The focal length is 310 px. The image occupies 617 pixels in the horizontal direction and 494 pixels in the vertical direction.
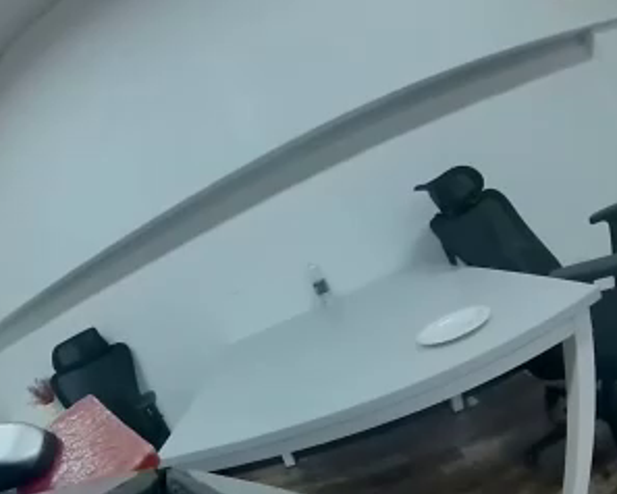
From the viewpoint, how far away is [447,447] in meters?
1.255

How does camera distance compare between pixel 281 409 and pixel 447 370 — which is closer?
pixel 447 370

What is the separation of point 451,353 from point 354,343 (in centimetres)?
30.4

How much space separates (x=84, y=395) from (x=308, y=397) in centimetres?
131.8

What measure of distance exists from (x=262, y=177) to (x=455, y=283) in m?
0.911

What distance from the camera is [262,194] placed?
4.912 feet

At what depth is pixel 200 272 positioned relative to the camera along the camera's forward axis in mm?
1469

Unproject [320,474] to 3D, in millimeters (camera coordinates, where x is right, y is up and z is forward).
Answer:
(144, -1059, 1330)

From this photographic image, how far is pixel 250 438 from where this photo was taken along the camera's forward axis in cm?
52.6

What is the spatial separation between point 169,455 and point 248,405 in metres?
0.225

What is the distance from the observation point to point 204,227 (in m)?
1.470

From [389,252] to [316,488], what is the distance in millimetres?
1128

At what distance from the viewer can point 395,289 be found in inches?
48.82

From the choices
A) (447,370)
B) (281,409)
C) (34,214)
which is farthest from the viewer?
(34,214)

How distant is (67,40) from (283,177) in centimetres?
140.1

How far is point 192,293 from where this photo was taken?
1.464 metres

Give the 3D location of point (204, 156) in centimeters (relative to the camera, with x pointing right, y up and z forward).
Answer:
(-42.3, 40.8, 134.5)

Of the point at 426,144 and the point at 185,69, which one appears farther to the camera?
the point at 426,144

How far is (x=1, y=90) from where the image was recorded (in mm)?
1246

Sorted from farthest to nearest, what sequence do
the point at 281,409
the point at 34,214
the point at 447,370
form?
the point at 34,214 → the point at 281,409 → the point at 447,370

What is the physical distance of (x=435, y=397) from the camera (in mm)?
565

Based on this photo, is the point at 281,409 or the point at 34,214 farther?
the point at 34,214

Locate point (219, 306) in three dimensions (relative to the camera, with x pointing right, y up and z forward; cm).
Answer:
(-41.9, -28.1, 147.6)
